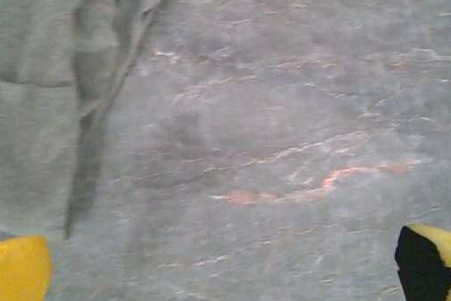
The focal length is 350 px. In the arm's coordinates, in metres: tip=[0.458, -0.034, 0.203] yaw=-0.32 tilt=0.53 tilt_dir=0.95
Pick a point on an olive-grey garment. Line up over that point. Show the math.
Olive-grey garment: at (16, 77)
Going straight down, the gripper lands at: (185, 170)
Gap right in the image ≈ -0.110 m
Gap up in the image ≈ 0.067 m
Image right, in the arm's axes = (cos(yaw), sin(yaw)) = (cos(-0.32), sin(-0.32)) = (0.949, -0.315)
Image up, in the arm's axes = (-sin(yaw), cos(yaw)) = (0.315, 0.949)
Move = gap right × image right + gap up × image up = -0.110 × (0.949, -0.315) + 0.067 × (0.315, 0.949) = (-0.083, 0.098) m
Target = tip + move = (0.458, -0.034) + (-0.083, 0.098) = (0.375, 0.064) m
Distance to move = √((-0.083)² + 0.098²) = 0.128 m
Lined up to begin with (within 0.02 m)? 0.128 ≥ 0.02, so no
